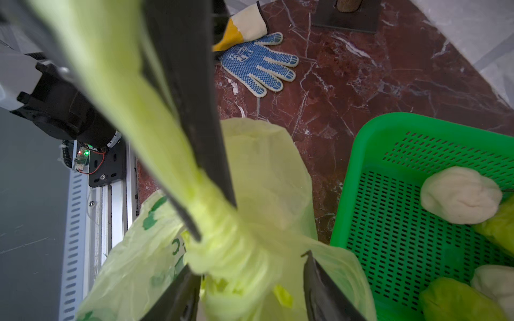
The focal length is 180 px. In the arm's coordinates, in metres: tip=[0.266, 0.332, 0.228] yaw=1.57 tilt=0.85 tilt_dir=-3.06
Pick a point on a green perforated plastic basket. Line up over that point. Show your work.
Green perforated plastic basket: at (409, 248)
Going straight down, the gripper lands at: (263, 247)
Offset right in the image: about 0.223 m
Offset up in the image: about 0.001 m
Image right, in the arm's axes = (cos(yaw), sin(yaw)) = (cos(1.57), sin(1.57)) = (0.001, 1.000)
Image up, in the arm's axes = (-sin(yaw), cos(yaw)) = (-1.000, 0.001)
Move = offset right * image right + offset up * image up = 0.223 * (0.001, 1.000) + 0.001 * (-1.000, 0.001) = (-0.001, 0.223) m
Target = tip + move = (0.266, 0.332) + (-0.001, 0.223) = (0.265, 0.555) m
Length of the move = sqrt((-0.001)^2 + 0.223^2) = 0.223 m
Lined up before the move (within 0.02 m)? 0.223 >= 0.02, so no
